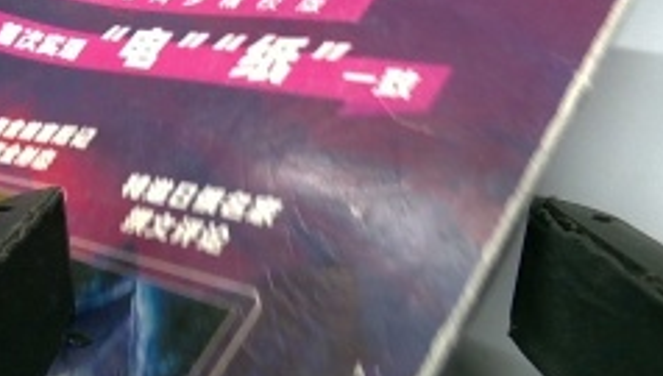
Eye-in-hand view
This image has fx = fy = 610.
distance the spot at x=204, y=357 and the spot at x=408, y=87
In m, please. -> 0.060 m.
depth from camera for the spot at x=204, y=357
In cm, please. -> 9.1 cm.
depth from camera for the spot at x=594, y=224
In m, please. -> 0.088 m.
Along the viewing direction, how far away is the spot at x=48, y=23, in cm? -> 14.3 cm.
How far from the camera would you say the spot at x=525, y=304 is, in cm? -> 9.7 cm.
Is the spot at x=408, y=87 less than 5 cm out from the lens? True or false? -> False.
